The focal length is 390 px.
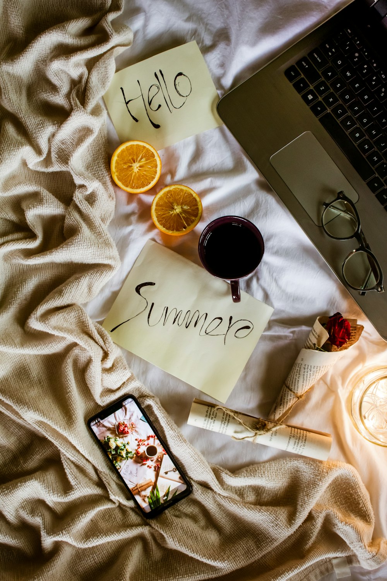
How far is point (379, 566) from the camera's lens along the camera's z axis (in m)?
0.76

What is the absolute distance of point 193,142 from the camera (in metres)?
0.79

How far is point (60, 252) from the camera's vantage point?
0.72 m

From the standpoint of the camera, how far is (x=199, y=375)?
0.77 metres

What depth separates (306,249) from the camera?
30.8 inches

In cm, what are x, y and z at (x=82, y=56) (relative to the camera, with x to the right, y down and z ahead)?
(-20, -43, 71)

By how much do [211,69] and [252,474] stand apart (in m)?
0.80

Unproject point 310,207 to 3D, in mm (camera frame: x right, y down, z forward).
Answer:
(219, -155, 726)

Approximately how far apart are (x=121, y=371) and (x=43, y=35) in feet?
2.07

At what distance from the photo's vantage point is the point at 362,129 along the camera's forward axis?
2.31ft

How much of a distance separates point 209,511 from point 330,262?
54 centimetres

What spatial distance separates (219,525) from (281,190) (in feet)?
2.16

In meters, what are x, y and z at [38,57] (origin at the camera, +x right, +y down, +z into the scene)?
(-0.29, -0.43, 0.73)

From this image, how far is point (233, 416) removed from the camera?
2.44 ft

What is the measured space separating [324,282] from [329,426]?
29cm

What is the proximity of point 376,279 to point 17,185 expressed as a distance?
2.27 feet

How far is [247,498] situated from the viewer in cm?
77

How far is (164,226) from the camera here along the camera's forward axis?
747 millimetres
